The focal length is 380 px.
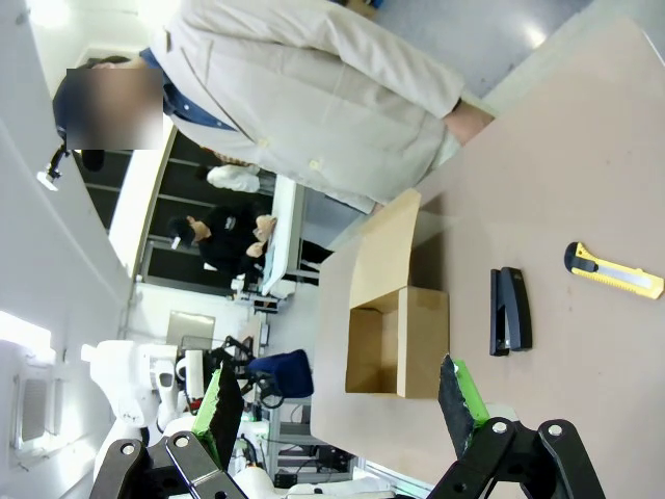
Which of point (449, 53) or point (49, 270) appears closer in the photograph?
point (449, 53)

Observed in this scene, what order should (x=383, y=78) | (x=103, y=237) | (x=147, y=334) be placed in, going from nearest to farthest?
(x=383, y=78) → (x=103, y=237) → (x=147, y=334)

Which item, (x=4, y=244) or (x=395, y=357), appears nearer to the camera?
(x=395, y=357)

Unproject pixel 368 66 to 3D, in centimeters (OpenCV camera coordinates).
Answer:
(6.3, -33.6, 60.7)

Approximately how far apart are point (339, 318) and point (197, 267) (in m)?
5.47

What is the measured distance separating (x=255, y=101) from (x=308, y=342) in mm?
3488

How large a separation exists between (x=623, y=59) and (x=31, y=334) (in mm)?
3223

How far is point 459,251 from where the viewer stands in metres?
0.63

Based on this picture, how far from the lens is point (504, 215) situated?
1.748ft

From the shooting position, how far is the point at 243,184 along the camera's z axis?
5.54 metres

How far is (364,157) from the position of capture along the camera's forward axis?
2.542ft

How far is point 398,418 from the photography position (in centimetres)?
71.2

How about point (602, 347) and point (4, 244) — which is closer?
point (602, 347)

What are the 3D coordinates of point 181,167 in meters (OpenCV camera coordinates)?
(-2.722, -1.626, 6.366)

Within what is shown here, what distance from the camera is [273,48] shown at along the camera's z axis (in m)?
0.60

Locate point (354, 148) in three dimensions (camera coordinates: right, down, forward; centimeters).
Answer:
(4.6, -22.5, 75.7)

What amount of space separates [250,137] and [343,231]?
291.4 centimetres

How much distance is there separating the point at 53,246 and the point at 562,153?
3.24m

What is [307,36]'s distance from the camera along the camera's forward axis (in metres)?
0.58

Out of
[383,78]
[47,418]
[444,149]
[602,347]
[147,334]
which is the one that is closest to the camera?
[602,347]

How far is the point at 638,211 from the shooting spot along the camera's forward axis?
1.031ft

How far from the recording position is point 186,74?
2.076ft

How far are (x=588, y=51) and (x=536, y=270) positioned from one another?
12.54 inches
